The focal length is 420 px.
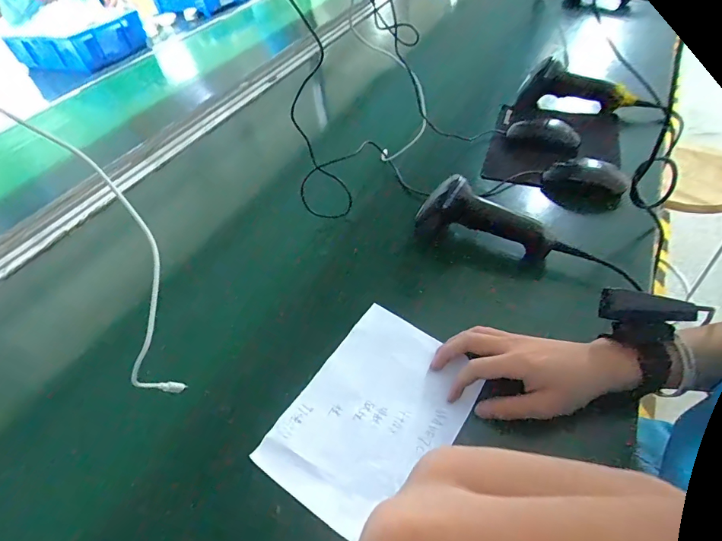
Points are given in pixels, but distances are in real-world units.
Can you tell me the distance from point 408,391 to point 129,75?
1439 mm

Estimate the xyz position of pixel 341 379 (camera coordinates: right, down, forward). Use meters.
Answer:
(-0.020, 0.114, 0.442)

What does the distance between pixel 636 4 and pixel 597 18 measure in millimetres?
173

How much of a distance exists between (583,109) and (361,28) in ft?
2.89

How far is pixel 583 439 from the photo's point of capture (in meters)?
0.40

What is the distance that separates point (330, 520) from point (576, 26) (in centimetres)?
139.0

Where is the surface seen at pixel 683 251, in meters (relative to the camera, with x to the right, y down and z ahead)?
(0.996, -0.060, 1.307)

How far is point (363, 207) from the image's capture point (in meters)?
0.62

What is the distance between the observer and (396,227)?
0.61m

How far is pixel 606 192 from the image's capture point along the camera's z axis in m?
0.61

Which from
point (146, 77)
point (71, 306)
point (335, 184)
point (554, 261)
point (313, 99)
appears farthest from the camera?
point (71, 306)

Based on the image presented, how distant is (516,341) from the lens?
1.332ft

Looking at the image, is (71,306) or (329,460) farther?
(71,306)

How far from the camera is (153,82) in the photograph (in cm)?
141.3

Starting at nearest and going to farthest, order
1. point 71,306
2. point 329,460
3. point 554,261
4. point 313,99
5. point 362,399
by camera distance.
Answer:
1. point 329,460
2. point 362,399
3. point 554,261
4. point 313,99
5. point 71,306

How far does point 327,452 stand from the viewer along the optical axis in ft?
1.29

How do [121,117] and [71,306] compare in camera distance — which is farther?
[71,306]

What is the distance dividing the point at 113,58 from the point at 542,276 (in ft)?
4.22

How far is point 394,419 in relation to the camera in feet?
1.35

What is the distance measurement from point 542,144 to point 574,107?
0.18 meters

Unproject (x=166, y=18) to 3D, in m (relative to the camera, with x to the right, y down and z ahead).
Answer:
(-0.637, -0.828, 1.392)

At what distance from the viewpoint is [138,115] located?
153.0 centimetres
